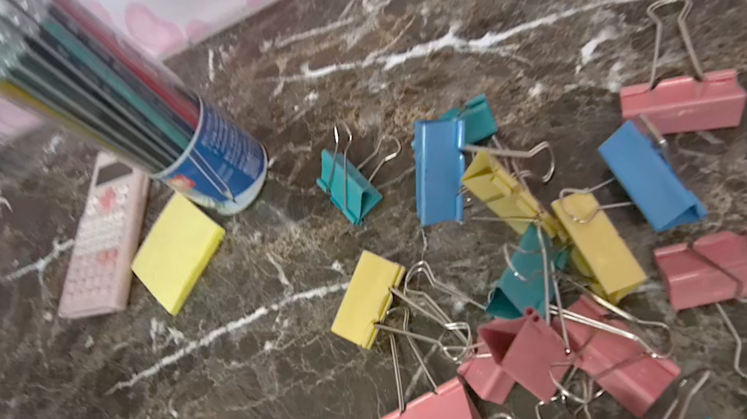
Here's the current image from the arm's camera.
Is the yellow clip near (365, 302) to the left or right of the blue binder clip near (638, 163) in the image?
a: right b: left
b
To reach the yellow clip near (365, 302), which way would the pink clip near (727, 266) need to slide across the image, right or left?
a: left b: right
a
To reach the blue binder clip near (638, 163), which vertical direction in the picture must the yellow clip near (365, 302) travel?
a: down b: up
b
